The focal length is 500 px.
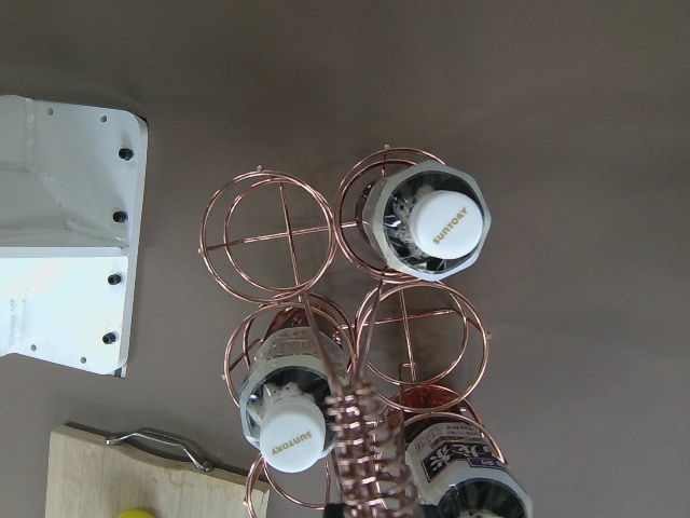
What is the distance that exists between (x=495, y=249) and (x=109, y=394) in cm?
41.2

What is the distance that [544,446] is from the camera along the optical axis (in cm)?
43.6

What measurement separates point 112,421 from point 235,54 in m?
0.388

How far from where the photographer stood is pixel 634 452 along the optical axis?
16.62 inches

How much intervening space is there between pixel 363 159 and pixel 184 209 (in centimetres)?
18.0

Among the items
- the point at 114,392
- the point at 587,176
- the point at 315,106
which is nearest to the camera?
the point at 587,176

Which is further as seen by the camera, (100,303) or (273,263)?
(100,303)

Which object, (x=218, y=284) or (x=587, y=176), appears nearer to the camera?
(x=587, y=176)

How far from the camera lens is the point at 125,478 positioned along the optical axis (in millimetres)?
507

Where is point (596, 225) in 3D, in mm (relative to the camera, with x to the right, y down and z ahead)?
(205, -30, 409)

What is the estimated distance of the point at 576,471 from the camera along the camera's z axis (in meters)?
0.433

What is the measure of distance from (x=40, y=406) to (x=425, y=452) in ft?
1.411

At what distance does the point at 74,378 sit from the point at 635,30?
0.610m

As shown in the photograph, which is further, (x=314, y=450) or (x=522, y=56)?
(x=522, y=56)

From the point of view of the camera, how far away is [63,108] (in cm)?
48.2

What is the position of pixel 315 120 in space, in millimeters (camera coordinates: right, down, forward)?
(-27, -126, 446)

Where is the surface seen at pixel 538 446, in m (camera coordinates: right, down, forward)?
(0.168, 0.161, 0.437)

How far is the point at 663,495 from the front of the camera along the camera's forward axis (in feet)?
1.381

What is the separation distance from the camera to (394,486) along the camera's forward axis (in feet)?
0.851

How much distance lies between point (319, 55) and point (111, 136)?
211 millimetres

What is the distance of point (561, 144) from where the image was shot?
40.8 centimetres

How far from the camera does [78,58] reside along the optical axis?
1.596ft

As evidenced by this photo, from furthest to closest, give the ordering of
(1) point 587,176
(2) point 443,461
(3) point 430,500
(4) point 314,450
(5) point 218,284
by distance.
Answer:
(5) point 218,284 → (1) point 587,176 → (2) point 443,461 → (3) point 430,500 → (4) point 314,450
